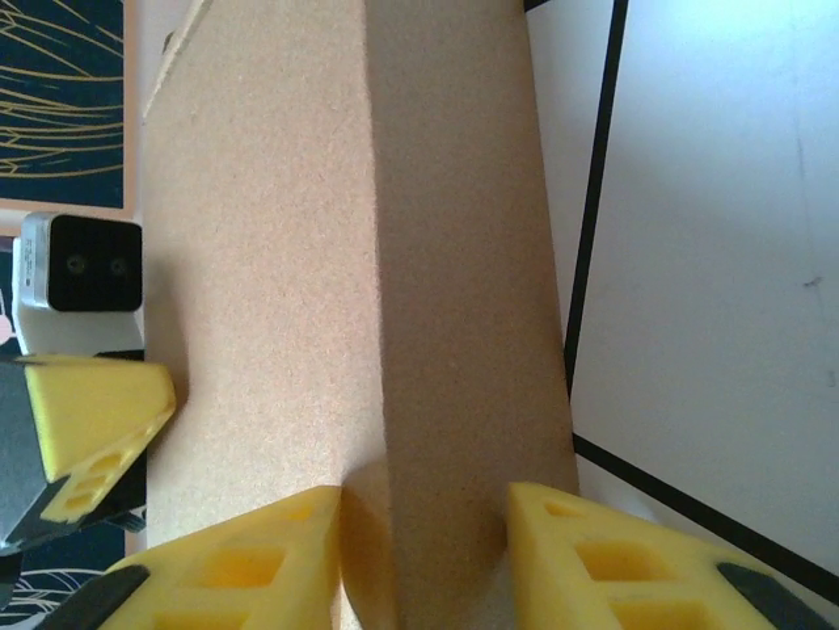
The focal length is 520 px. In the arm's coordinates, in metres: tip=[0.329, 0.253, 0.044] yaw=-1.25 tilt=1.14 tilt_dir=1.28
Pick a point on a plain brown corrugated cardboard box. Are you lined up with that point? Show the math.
Plain brown corrugated cardboard box: pixel (354, 322)
Going straight down, the gripper lands at: (576, 486)
Gap right in the picture ≈ 0.002 m
Gap up in the picture ≈ 0.034 m
Picture right, in the arm's axes = (cos(yaw), sin(yaw)) = (cos(-1.25), sin(-1.25)) = (0.315, -0.949)
Picture up, in the arm's axes = (-sin(yaw), cos(yaw)) = (0.949, 0.315)
Move = gap right · picture right + gap up · picture up = 0.002 · (0.315, -0.949) + 0.034 · (0.949, 0.315) = (0.033, 0.009) m
Goal = tip + move = (0.329, 0.253) + (0.033, 0.009) = (0.362, 0.262) m
Distance to move = √(0.033² + 0.009²) = 0.034 m
Lined up (within 0.02 m)? 0.034 ≥ 0.02, so no
